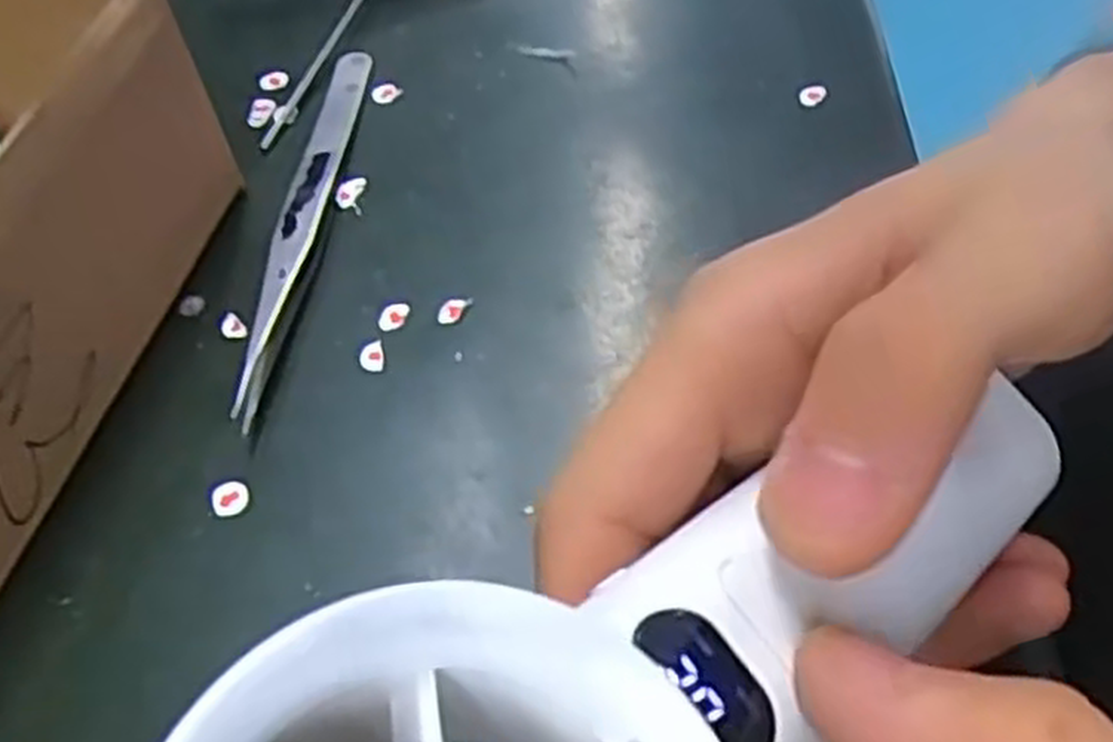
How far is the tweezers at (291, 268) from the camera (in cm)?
26.3
